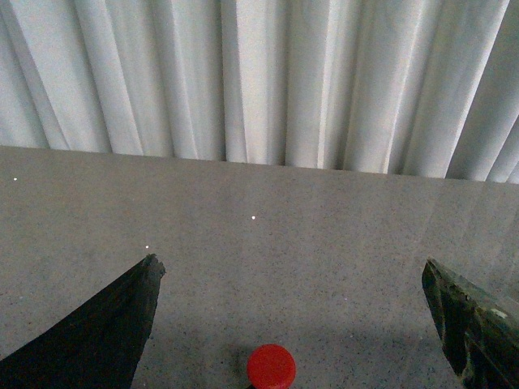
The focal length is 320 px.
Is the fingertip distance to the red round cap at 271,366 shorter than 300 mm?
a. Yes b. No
a
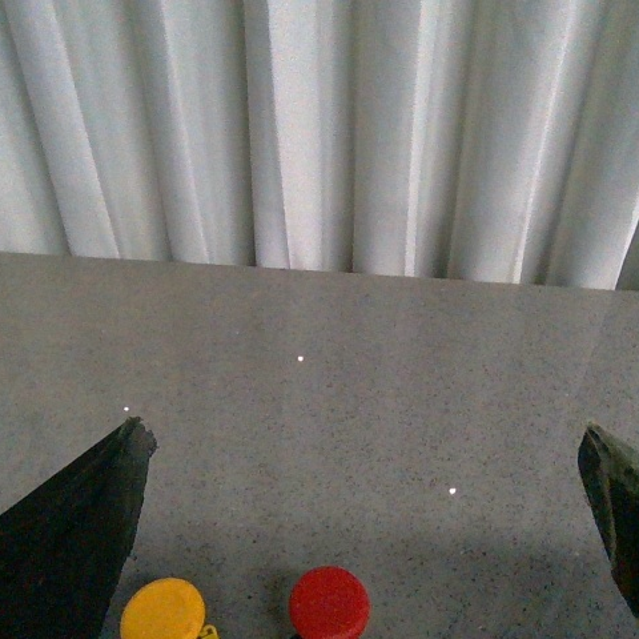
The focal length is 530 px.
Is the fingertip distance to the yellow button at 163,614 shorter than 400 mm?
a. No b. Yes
b
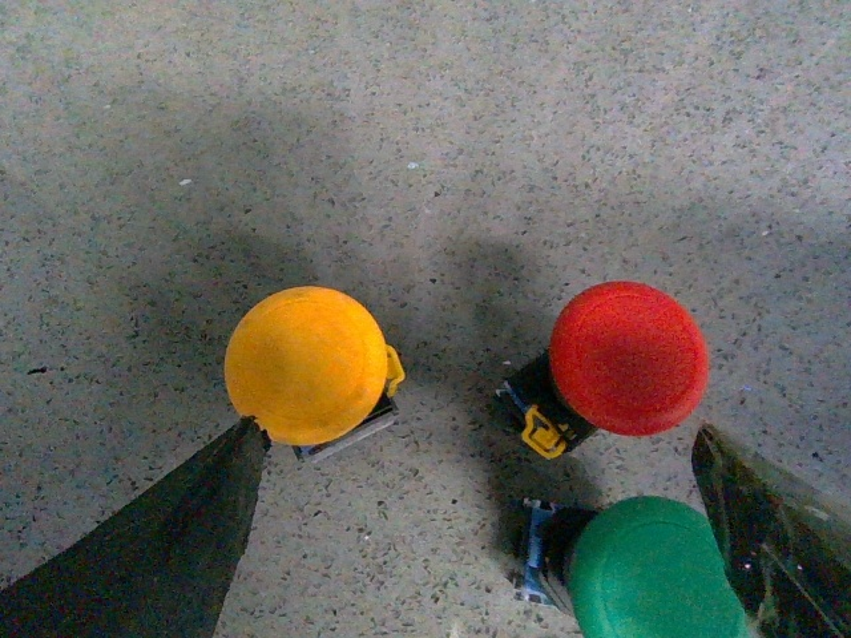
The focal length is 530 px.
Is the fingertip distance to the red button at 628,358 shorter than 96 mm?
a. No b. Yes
b
